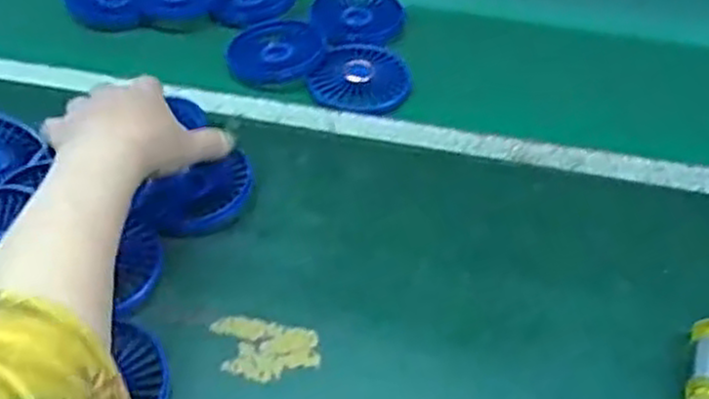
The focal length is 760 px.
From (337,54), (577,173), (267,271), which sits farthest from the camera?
(337,54)

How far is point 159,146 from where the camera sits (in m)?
0.46

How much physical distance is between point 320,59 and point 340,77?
0.102 ft

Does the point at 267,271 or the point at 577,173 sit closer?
the point at 267,271

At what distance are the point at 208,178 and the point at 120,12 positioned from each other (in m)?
0.24

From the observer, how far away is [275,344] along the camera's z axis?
46.6cm

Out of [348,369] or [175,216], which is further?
[175,216]

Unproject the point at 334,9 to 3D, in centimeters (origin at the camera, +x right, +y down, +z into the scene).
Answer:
(-1.9, -17.8, 70.5)

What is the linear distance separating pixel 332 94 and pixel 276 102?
4.7cm

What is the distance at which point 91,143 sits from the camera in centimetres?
42.1

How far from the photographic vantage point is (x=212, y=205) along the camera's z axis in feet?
1.73

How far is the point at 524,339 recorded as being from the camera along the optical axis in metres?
0.48

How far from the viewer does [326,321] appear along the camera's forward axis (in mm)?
478

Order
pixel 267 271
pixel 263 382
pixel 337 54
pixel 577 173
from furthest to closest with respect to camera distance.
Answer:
pixel 337 54 > pixel 577 173 > pixel 267 271 > pixel 263 382

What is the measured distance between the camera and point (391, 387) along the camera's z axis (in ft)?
1.47

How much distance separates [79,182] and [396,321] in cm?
20.9

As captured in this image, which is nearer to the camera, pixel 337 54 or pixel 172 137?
pixel 172 137

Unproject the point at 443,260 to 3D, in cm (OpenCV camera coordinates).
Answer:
(6.0, 4.2, 51.4)

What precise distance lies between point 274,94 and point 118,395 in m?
0.34

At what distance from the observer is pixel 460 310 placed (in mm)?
488

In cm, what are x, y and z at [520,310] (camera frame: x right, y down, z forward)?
(10.8, 7.2, 49.3)

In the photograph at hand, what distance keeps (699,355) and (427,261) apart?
6.88 inches

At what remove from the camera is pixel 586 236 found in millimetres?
531
